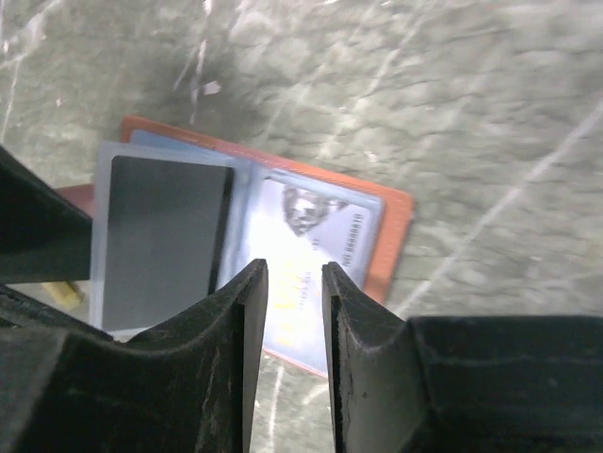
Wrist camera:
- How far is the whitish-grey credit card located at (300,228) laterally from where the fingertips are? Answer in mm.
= left: 1
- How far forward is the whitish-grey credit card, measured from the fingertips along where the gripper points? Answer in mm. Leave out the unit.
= 28
